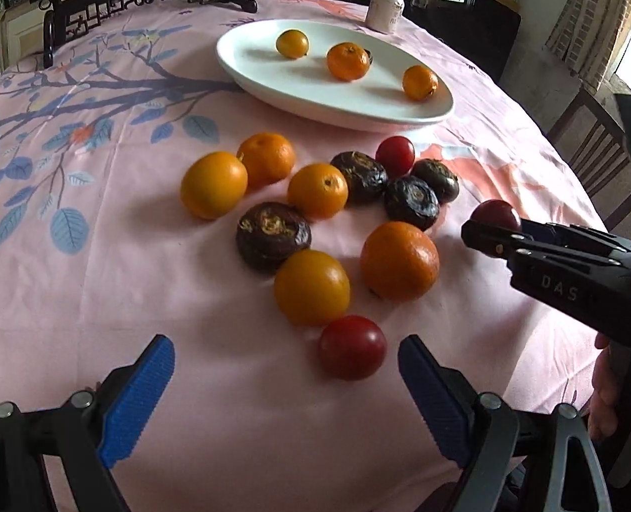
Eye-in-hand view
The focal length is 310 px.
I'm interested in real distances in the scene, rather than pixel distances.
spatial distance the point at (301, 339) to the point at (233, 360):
3 cm.
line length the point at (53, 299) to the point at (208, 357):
10 cm.
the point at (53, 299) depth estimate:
12 cm.
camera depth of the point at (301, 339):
15 cm.
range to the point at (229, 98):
24 cm.
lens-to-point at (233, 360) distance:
14 cm.
